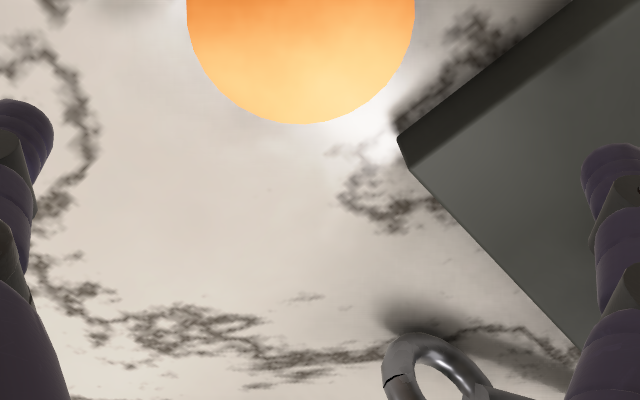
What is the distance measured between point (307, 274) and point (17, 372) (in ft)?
0.644

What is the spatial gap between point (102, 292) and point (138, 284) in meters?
0.018

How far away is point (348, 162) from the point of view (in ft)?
0.738

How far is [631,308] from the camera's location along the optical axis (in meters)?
0.085

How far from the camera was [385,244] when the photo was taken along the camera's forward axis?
0.252 m

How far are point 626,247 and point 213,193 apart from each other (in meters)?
0.165

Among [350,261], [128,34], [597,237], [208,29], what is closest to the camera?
[597,237]

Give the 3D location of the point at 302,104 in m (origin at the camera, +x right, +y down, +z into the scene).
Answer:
(-0.006, -0.032, 0.181)

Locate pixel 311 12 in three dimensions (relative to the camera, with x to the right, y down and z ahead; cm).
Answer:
(-0.3, -5.7, 16.4)

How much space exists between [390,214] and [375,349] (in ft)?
0.300

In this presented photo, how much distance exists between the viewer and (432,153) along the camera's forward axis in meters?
0.196

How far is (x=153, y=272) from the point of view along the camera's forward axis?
9.87 inches

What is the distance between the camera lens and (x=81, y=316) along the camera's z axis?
0.862 feet

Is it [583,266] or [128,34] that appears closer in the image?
[128,34]

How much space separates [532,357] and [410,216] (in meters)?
0.133

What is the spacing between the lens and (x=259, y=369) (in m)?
0.296

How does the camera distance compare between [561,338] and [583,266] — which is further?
[561,338]

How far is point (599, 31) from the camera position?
0.174 metres

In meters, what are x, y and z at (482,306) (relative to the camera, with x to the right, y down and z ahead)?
(0.085, 0.056, 0.282)

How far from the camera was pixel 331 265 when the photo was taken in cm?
25.7

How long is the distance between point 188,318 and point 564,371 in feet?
0.724

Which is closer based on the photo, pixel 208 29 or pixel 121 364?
pixel 208 29

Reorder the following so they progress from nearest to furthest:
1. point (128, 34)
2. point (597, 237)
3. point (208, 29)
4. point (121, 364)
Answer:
1. point (597, 237)
2. point (208, 29)
3. point (128, 34)
4. point (121, 364)
